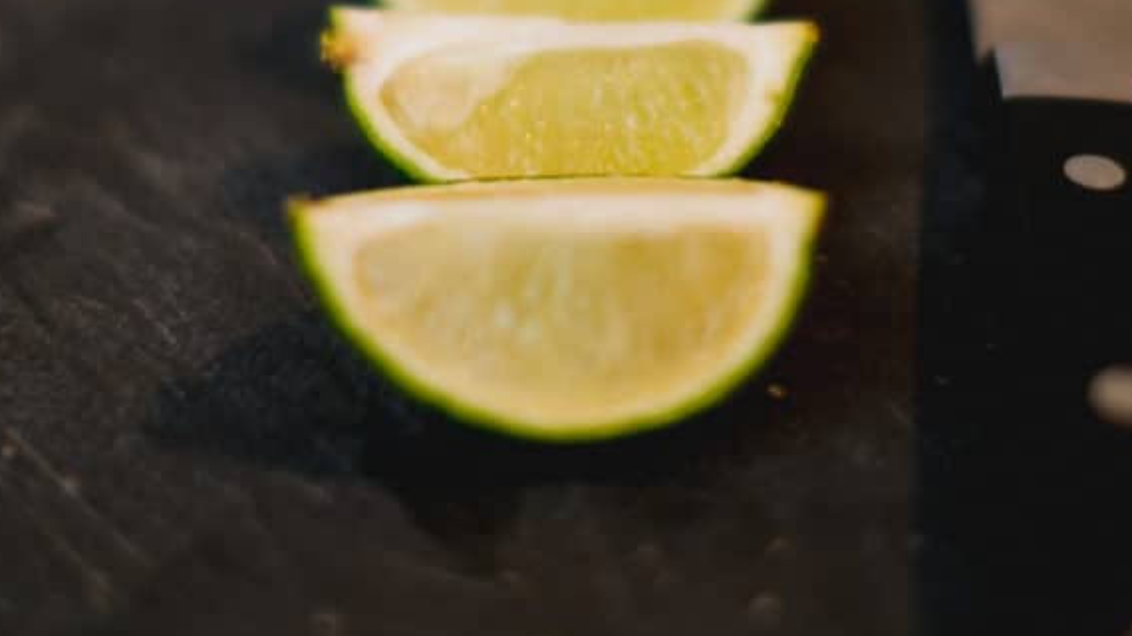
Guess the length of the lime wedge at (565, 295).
around 4.9 cm
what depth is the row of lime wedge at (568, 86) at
31.4 cm, roughly.
